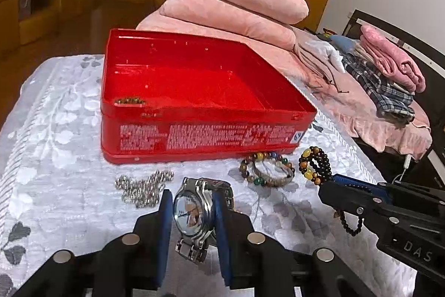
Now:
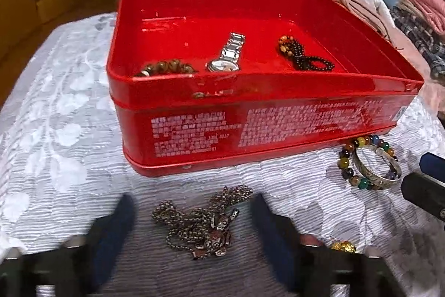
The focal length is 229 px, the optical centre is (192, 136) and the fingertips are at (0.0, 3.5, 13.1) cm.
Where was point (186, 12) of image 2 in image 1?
[148, 62]
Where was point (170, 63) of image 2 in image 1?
[133, 99]
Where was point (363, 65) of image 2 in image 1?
[274, 103]
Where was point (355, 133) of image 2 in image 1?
[255, 149]
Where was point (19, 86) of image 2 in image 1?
[23, 101]
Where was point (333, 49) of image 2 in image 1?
[256, 92]
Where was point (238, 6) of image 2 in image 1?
[187, 59]
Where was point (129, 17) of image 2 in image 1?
[110, 62]
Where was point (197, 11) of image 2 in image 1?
[157, 62]
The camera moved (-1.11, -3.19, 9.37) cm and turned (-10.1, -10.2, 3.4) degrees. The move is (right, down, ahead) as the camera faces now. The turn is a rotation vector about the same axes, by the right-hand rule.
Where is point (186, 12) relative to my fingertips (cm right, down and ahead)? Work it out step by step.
Match in image 1: (148, 62)
Lens distortion: too large to triangulate
Depth by eye ≈ 26.7 cm
Right of the camera ≈ -0.8 cm
Down from the camera ≈ -16.1 cm
From the fingertips = (right, down, depth) - fingertips = (-0.8, -16.1, 26.7) - (0.0, 3.5, 13.1) = (-0.8, -19.6, 13.6) cm
Is that point where the fingertips would close? no
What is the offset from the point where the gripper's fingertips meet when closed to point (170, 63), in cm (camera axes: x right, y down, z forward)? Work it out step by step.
Match in image 1: (133, 99)
Lens distortion: small
Without the rotation = (133, 99) rotated by (10.1, 10.2, -3.4) degrees = (170, 60)
Disparity in y = 60 - 63 = -3 px, too small to triangulate
Depth by eye ≈ 18.6 cm
Right of the camera ≈ -1.9 cm
Down from the camera ≈ -6.1 cm
From the fingertips = (right, down, depth) - fingertips = (-1.9, -6.1, 18.6) - (0.0, 3.5, 13.1) = (-1.9, -9.6, 5.5) cm
Is that point where the fingertips would close? no
